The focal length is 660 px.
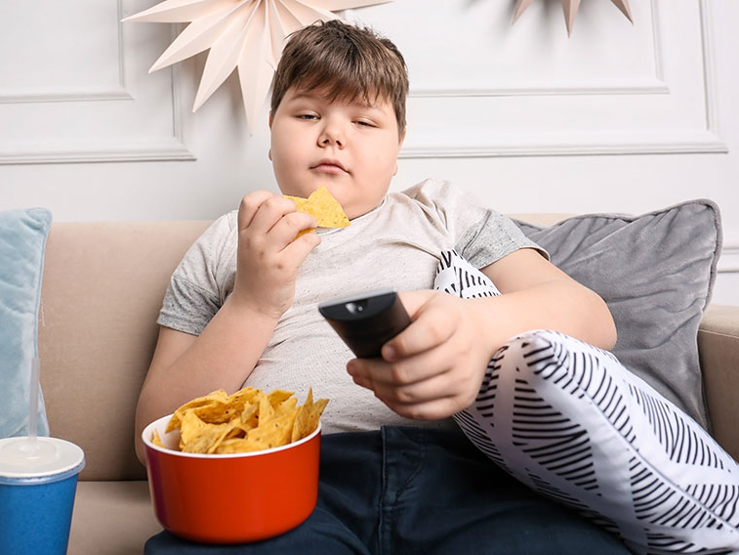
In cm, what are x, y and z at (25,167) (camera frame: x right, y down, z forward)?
(-77, -24, 142)

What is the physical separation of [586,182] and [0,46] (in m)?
1.36

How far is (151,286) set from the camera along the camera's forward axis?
1.14m

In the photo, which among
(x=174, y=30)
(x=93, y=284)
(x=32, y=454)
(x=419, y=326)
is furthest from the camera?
(x=174, y=30)

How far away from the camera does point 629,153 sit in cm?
158

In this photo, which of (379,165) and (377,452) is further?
(379,165)

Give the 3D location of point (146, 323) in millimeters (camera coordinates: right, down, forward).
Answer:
(-386, 80, 1119)

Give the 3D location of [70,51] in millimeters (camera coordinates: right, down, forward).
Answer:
(-667, -505, 1429)

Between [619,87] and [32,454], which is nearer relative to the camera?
[32,454]

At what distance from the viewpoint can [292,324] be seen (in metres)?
0.94

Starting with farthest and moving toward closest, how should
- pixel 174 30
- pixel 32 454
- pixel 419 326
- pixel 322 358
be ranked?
pixel 174 30 → pixel 322 358 → pixel 32 454 → pixel 419 326

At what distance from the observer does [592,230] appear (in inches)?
43.7

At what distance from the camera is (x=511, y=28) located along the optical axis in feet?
5.05

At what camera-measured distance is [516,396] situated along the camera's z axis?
57 cm

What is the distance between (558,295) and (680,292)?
0.31 meters

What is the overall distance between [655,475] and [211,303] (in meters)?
0.66

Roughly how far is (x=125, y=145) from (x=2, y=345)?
2.01 ft

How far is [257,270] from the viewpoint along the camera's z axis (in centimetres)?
78

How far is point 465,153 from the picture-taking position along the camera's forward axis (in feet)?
4.99

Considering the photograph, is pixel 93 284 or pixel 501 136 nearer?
pixel 93 284

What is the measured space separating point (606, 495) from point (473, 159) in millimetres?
1046

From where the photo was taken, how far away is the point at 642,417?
590 mm

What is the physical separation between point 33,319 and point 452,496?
71 centimetres
